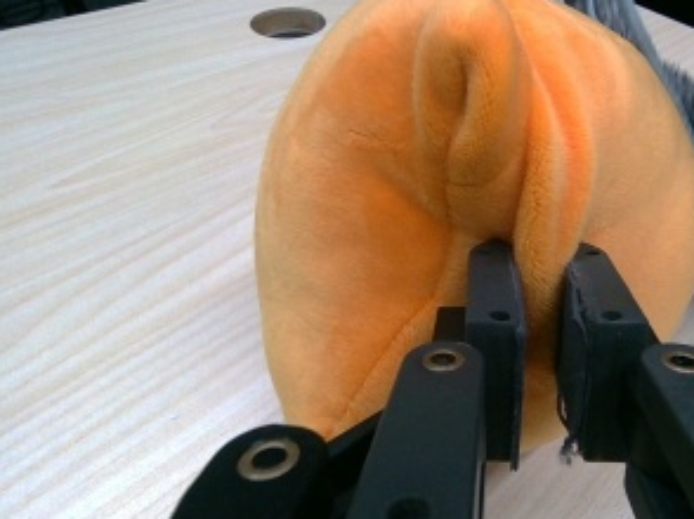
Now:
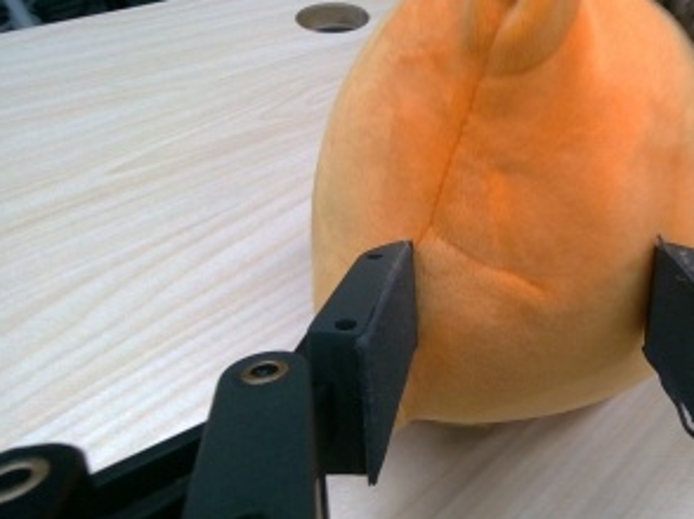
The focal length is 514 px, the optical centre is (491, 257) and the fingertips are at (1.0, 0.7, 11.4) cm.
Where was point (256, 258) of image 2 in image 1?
[204, 270]
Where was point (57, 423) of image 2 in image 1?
out of view
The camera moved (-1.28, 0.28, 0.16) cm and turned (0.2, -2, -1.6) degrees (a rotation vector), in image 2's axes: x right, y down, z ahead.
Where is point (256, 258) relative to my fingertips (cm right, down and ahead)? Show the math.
In image 1: (204, 270)
Lens distortion: small
With the camera's turn undone = (204, 270) rotated by (-0.2, 2, 1.6) degrees = (227, 264)
Shift in x = 227 - 256 = -29 px
Pixels from centre = 227 - 491 = -264 px
Depth = (focal length * move right - pixels from centre * move ahead) / shift = (514 * (-1.28) - (-264) * 0.16) / (-29) = (-657.92 - (-42.24)) / (-29) = -615.68 / (-29) = 21.2 cm
Right of the camera = (x - centre x) * depth / focal length = (256 - 491) * 21.2 / 514 = -9.7 cm
Down from the camera = (y - centre y) * depth / focal length = (258 - 257) * 21.2 / 514 = 0.0 cm
From the fingertips = (right, down, depth) - fingertips = (-9.7, 0.0, 21.2) - (1.0, 0.7, 11.4) = (-10.7, -0.7, 9.8) cm
Would closing now pinch that exact spot? no
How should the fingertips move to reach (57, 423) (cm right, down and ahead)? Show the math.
In image 1: out of view, so can't triangulate
Depth ~ 15.4 cm
Right of the camera = (x - centre x) * depth / focal length = (57 - 491) * 15.4 / 514 = -13.0 cm
Down from the camera = (y - centre y) * depth / focal length = (423 - 257) * 15.4 / 514 = 5.0 cm
From the fingertips = (right, down, depth) - fingertips = (-13.0, 5.0, 15.4) - (1.0, 0.7, 11.4) = (-14.0, 4.3, 4.0) cm
Would closing now pinch that exact spot? no
